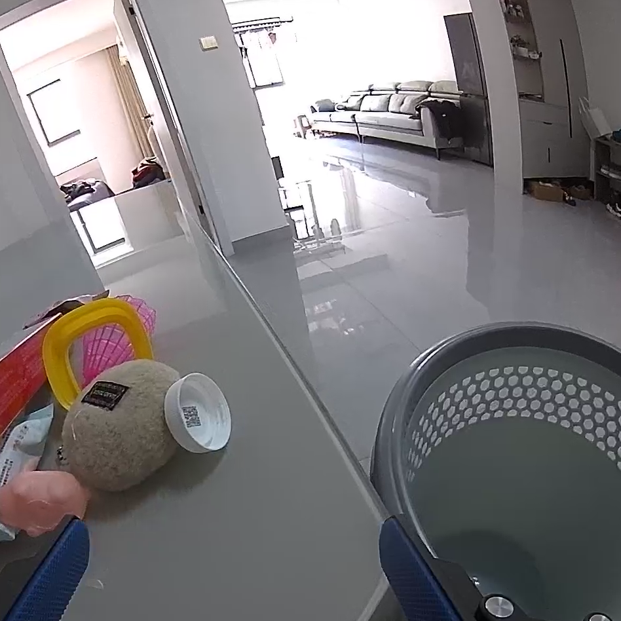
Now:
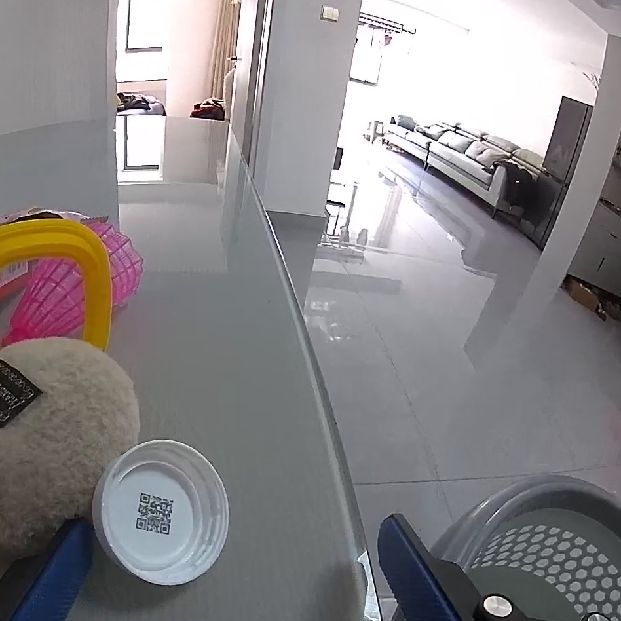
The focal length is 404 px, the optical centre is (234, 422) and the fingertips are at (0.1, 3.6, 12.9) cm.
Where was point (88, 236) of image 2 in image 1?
[121, 305]
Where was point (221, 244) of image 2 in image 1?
[209, 285]
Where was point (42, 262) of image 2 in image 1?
[91, 332]
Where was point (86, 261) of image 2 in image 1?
[123, 320]
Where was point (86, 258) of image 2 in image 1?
[123, 319]
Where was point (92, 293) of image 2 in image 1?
[134, 337]
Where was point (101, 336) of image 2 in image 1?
[148, 355]
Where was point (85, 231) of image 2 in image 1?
[118, 302]
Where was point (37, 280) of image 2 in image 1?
[92, 342]
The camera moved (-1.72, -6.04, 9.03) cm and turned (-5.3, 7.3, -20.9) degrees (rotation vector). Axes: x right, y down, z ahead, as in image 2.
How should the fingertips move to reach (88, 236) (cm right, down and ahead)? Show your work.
Match in image 1: (121, 305)
Lens distortion: too large to triangulate
Depth by eye ≈ 14.1 cm
Right of the camera ≈ -5.8 cm
Down from the camera ≈ -7.4 cm
Offset = (right, down, depth) - fingertips = (-5.8, -7.4, 14.1) - (0.1, 3.6, 12.9) = (-5.9, -11.0, 1.2) cm
Between the fingers? no
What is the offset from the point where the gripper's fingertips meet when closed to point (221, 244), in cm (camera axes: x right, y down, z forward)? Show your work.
Match in image 1: (209, 285)
Lens distortion: too large to triangulate
Depth by eye ≈ 26.3 cm
Right of the camera ≈ -0.9 cm
Down from the camera ≈ -12.4 cm
Offset = (right, down, depth) - fingertips = (-0.9, -12.4, 26.3) - (0.1, 3.6, 12.9) = (-1.0, -16.0, 13.4) cm
Between the fingers? no
